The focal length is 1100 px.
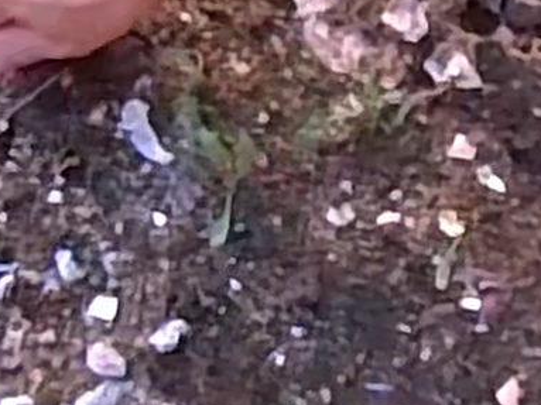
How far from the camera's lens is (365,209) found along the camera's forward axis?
495 mm

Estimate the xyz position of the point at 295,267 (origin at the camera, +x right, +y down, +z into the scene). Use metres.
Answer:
(0.012, 0.028, 0.496)

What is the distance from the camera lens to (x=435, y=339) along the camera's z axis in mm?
480

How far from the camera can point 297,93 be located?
19.93 inches

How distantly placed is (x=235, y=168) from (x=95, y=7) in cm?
10.5

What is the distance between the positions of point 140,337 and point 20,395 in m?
0.057

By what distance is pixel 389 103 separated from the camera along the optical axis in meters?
0.493

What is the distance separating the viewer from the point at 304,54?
0.508 m

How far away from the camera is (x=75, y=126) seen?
1.686 feet

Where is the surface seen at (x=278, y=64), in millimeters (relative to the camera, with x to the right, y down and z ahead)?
(4, -64, 511)

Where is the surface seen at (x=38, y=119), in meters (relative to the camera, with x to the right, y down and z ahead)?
(-0.105, -0.039, 0.515)

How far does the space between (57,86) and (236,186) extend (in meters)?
0.095

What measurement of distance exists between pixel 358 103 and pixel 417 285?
0.280 ft

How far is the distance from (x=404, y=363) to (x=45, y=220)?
173 millimetres

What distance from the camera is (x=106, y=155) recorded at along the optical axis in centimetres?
51.3

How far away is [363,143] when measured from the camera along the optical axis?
1.632ft

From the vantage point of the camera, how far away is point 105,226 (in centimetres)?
51.2

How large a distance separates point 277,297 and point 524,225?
0.114m
